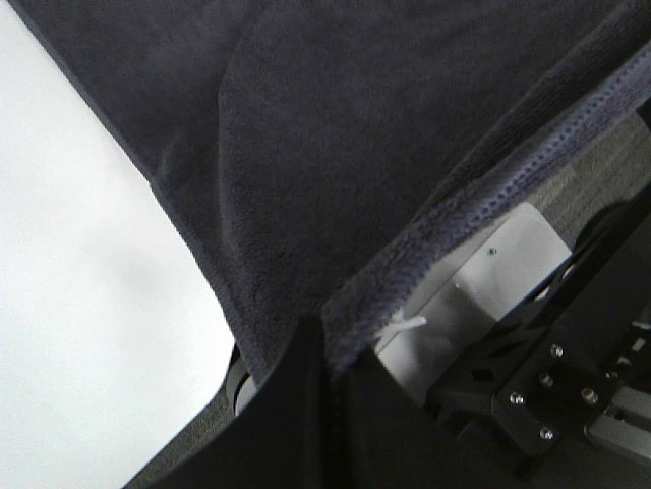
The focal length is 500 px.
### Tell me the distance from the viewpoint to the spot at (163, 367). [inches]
about 13.6 inches

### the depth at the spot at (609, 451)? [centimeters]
about 32.3 centimeters

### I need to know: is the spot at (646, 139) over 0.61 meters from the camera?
yes

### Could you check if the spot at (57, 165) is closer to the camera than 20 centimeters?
no

